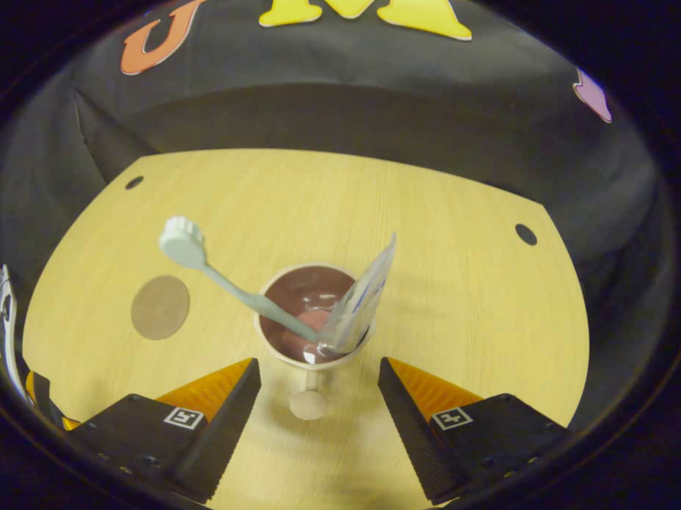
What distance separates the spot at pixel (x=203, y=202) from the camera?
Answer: Estimated at 33.4 cm.
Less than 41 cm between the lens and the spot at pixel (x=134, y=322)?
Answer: yes
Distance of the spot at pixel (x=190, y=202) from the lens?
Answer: Looks like 33.4 cm.
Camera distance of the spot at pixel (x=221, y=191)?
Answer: Somewhere near 35.2 cm.
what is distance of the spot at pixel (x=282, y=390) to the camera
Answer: Close to 18.7 cm.
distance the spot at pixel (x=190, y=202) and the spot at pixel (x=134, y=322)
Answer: 24.2 cm or so.
